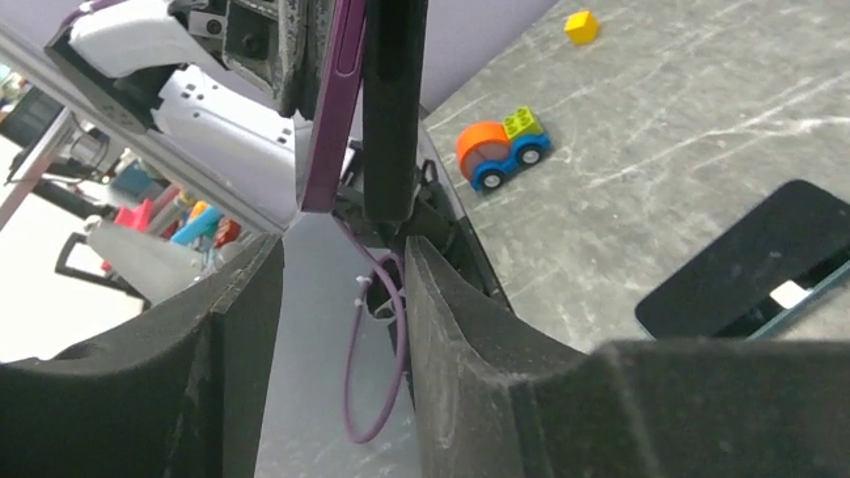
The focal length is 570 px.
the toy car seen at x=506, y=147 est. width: 0.062 meters
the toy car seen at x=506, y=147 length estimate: 0.094 meters
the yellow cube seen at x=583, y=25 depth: 0.638 meters
